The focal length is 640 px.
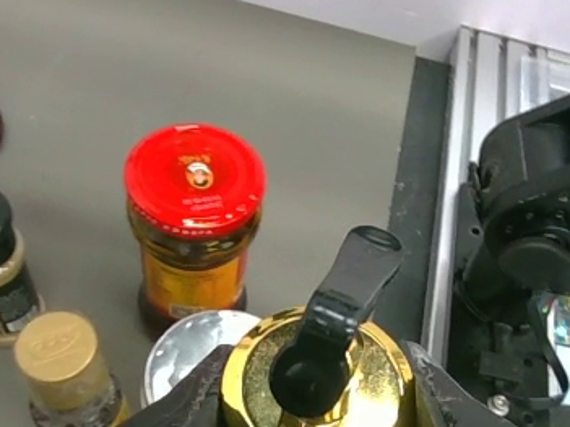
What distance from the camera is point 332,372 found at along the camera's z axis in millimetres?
106

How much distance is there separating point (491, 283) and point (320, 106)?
227 mm

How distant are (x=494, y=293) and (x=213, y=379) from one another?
313mm

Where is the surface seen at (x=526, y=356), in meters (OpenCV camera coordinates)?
(0.159, 0.094, 0.403)

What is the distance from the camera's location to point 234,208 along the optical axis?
0.965 ft

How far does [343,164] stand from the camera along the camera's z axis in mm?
509

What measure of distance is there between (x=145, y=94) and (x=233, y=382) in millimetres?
439

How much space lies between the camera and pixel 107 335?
0.391 meters

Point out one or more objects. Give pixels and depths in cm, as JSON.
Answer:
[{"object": "red-lidded jar", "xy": [194, 213], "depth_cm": 28.9}, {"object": "silver-lidded jar", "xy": [182, 356], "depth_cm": 22.8}, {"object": "small tan-capped bottle", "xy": [64, 367], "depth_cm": 21.9}]

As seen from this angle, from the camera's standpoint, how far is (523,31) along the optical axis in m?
0.631

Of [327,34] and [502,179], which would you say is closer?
[502,179]

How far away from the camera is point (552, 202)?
31.7 centimetres

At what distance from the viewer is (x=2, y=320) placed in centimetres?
35.7

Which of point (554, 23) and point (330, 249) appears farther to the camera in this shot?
point (554, 23)

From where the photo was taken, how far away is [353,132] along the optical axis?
533 millimetres

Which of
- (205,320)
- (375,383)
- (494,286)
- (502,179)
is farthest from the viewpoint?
(494,286)

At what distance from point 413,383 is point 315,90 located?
465 mm

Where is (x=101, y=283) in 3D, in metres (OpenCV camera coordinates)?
(-0.118, 0.046, 0.413)
